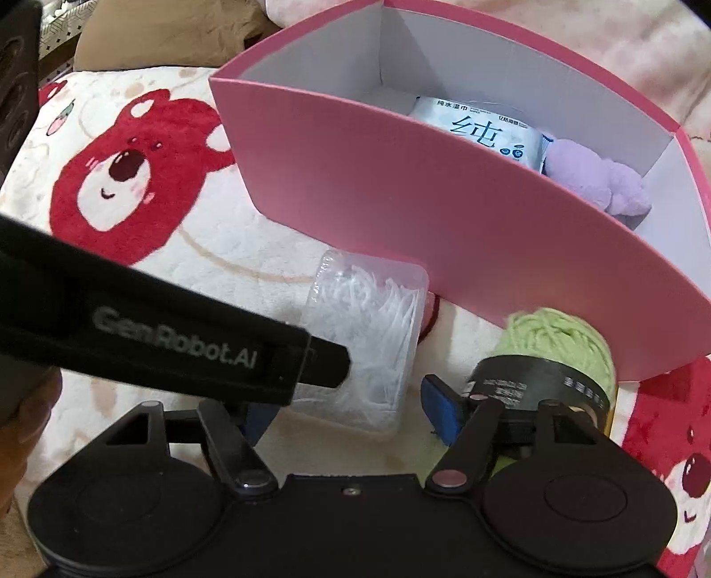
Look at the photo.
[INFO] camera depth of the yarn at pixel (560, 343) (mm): 117
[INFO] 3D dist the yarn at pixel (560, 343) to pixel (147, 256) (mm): 251
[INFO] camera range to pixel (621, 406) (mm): 155
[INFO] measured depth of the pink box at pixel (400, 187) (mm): 130
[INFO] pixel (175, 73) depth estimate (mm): 308
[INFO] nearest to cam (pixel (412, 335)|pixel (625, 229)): pixel (625, 229)
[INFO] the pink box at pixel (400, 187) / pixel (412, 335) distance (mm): 71
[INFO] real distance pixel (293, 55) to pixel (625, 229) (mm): 196
